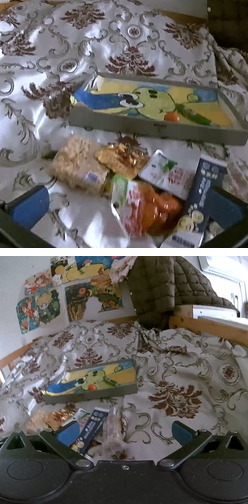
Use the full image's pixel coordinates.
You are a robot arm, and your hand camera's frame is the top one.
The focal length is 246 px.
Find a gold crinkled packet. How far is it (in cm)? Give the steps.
Pixel: (123, 159)
Opposite edges: (102, 148), (142, 168)
Size in the image = √((142 − 102)² + (168 − 148)²) = 45 px
Actual size ≈ 6.5 cm
Distance = focal length × actual size ÷ size in the image = 246 × 6.5 ÷ 45 = 35.5 cm
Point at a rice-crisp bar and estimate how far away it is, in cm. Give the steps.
Pixel: (80, 163)
Opposite edges: (56, 153), (107, 174)
Size in the image = √((107 − 56)² + (174 − 153)²) = 55 px
Actual size ≈ 7.2 cm
Distance = focal length × actual size ÷ size in the image = 246 × 7.2 ÷ 55 = 32.2 cm
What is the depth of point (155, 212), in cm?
27.3
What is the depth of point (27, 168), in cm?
30.7
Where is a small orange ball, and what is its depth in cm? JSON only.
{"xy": [171, 116], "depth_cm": 46.4}
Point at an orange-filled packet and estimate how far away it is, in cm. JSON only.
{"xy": [148, 210], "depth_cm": 27.2}
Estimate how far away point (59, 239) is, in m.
0.21
